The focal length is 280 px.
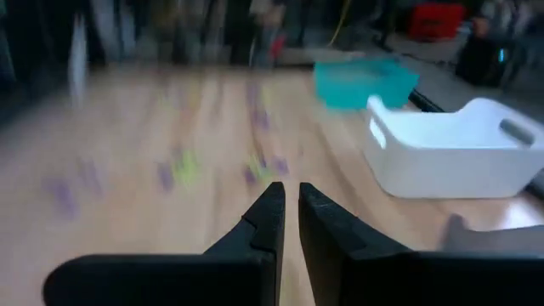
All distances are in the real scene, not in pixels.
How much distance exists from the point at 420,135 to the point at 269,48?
1.500 feet

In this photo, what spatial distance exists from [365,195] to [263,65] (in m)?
0.514

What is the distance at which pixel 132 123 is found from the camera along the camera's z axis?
0.502m

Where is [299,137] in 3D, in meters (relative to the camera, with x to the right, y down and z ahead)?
(0.048, -0.025, 0.461)

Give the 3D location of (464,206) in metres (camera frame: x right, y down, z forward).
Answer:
(0.231, 0.065, 0.326)

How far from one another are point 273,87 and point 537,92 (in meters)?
3.211

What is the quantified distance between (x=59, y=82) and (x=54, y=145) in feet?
1.131

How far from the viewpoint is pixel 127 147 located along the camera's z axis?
43.3 cm

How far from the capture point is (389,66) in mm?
621

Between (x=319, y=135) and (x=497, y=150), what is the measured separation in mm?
237

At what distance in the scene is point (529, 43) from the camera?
2.600 meters

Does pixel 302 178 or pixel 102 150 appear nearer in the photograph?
pixel 302 178

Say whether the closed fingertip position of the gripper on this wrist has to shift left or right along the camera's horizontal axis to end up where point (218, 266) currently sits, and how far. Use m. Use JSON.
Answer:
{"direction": "left", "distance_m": 0.017}

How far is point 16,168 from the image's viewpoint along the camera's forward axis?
1.266ft

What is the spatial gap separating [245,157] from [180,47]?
17.43 inches

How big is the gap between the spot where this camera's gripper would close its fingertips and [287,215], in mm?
213

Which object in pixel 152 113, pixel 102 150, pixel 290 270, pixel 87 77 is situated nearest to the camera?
pixel 290 270

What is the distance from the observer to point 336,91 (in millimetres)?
523

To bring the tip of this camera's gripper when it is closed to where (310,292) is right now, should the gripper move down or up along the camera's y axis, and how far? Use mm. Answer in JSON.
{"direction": "down", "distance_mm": 104}

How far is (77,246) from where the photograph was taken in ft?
0.912

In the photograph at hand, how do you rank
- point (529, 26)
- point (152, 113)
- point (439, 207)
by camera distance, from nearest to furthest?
point (439, 207), point (152, 113), point (529, 26)

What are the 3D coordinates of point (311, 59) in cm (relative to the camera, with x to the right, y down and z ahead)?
(11.8, -26.7, 79.8)

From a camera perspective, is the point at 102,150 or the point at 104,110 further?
the point at 104,110

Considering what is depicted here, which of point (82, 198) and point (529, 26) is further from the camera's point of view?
point (529, 26)

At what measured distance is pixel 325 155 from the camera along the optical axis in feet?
1.370

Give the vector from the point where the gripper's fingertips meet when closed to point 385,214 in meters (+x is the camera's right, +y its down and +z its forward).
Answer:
(0.122, 0.053, 0.207)

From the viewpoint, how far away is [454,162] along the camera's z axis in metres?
0.302
